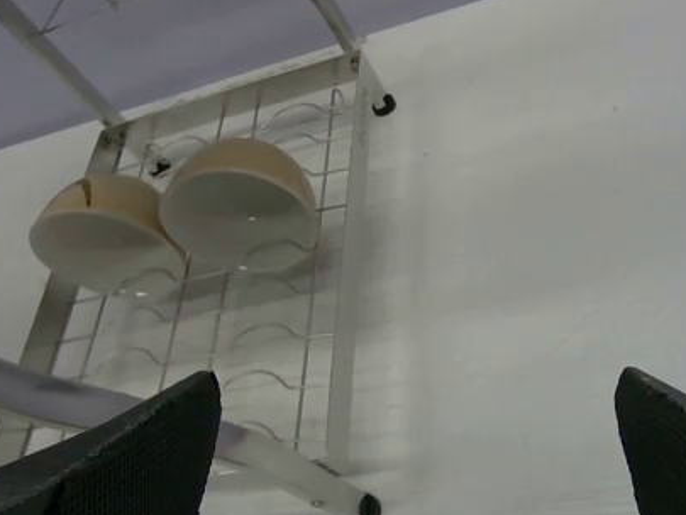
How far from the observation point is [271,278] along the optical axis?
0.52 m

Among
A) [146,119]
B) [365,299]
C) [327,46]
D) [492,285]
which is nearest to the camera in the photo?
[492,285]

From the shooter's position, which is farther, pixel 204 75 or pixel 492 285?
pixel 204 75

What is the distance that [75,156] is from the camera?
838 millimetres

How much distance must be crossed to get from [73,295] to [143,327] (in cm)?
9.2

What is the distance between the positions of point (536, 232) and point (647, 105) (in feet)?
0.47

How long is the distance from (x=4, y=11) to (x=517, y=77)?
439mm

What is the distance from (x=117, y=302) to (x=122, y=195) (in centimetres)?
10.9

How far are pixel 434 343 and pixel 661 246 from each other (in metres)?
0.17

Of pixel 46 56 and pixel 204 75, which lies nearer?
pixel 46 56

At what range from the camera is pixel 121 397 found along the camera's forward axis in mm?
307

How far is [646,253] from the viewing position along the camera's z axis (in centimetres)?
44.7

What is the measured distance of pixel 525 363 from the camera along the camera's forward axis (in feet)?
1.45

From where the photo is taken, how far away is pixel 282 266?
0.53 m

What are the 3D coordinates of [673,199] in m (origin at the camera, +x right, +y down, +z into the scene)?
(0.239, -0.043, 0.460)

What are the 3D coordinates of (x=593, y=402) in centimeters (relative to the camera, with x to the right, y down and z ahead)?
(16.0, 9.3, 40.8)

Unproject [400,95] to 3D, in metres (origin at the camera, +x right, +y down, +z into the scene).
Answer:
(0.056, -0.155, 0.647)

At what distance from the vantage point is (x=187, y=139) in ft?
2.23

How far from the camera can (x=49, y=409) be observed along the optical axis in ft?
0.93

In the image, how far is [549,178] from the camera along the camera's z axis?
0.52m

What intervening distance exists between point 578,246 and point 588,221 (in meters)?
0.02

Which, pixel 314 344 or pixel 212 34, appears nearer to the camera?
pixel 314 344

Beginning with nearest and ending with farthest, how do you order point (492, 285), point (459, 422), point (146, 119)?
point (459, 422)
point (492, 285)
point (146, 119)
